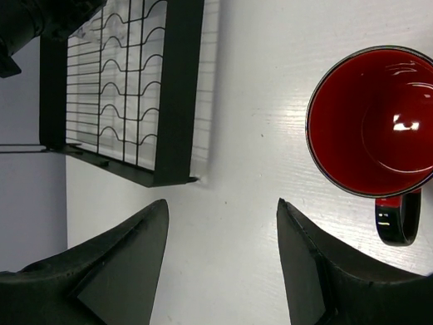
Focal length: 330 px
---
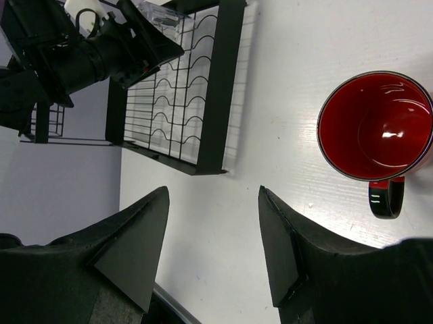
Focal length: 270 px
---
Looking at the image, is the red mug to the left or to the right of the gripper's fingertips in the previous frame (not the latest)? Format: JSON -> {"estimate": "right"}
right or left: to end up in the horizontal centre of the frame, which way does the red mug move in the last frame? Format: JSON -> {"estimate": "left"}
